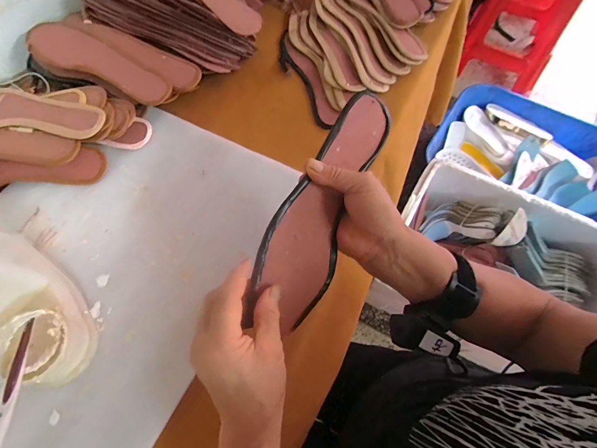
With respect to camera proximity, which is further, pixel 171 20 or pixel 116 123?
pixel 171 20

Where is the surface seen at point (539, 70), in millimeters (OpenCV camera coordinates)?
(1016, -647, 1329)

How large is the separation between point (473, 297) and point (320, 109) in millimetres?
335

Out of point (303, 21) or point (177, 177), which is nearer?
point (177, 177)

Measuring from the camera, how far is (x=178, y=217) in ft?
1.349

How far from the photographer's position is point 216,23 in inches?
19.03

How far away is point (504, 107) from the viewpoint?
3.814ft

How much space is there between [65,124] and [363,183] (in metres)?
0.415

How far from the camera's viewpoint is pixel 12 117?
43.3 centimetres

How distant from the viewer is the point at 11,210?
417mm

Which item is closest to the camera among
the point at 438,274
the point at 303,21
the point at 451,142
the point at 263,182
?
the point at 438,274

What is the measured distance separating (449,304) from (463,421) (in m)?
0.099

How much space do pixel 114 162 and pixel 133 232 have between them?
0.388 feet

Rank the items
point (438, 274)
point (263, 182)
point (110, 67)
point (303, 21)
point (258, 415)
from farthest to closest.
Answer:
1. point (303, 21)
2. point (110, 67)
3. point (263, 182)
4. point (438, 274)
5. point (258, 415)

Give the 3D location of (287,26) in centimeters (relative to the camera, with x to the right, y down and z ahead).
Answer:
(-2.0, -34.9, 55.8)

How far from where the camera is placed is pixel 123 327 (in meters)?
0.360

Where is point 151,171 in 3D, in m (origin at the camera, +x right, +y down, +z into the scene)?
(-0.207, -0.073, 0.443)

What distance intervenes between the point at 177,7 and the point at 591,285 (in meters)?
1.138

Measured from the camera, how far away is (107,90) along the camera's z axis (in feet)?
1.545

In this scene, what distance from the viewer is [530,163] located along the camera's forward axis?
1.073m

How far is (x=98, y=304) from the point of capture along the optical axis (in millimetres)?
371

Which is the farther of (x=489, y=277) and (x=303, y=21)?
(x=303, y=21)

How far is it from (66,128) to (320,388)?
19.81 inches
